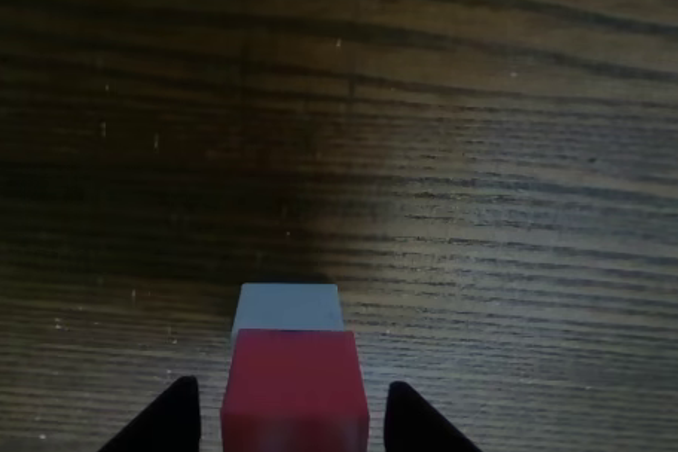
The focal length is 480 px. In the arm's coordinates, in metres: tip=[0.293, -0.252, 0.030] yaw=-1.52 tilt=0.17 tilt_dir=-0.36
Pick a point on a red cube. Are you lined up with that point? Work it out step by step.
Red cube: pixel (293, 412)
Going straight down, the gripper lands at: (286, 409)
Offset right in the image ~ 0.001 m
Offset up in the image ~ 0.009 m
Image right, in the arm's axes = (cos(yaw), sin(yaw)) = (cos(-1.52), sin(-1.52)) = (0.051, -0.999)
Image up, in the arm's axes = (-sin(yaw), cos(yaw)) = (0.999, 0.051)
Move = offset right * image right + offset up * image up = 0.001 * (0.051, -0.999) + 0.009 * (0.999, 0.051) = (0.009, -0.001) m
Goal = tip + move = (0.293, -0.252) + (0.009, -0.001) = (0.302, -0.253) m
Distance to move = sqrt(0.009**2 + (-0.001)**2) = 0.009 m
Lined up (within 0.02 m)? 0.009 < 0.02, so yes
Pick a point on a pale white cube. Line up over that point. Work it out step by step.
Pale white cube: pixel (289, 308)
Going straight down, the gripper lands at: (286, 409)
Offset right in the image ~ 0.001 m
Offset up in the image ~ 0.010 m
Image right, in the arm's axes = (cos(yaw), sin(yaw)) = (cos(-1.52), sin(-1.52)) = (0.051, -0.999)
Image up, in the arm's axes = (-sin(yaw), cos(yaw)) = (0.999, 0.051)
Move = offset right * image right + offset up * image up = 0.001 * (0.051, -0.999) + 0.010 * (0.999, 0.051) = (0.010, 0.000) m
Goal = tip + move = (0.293, -0.252) + (0.010, 0.000) = (0.303, -0.252) m
Distance to move = sqrt(0.010**2 + 0.000**2) = 0.010 m
Lined up before the move (within 0.02 m)? 0.010 < 0.02, so yes
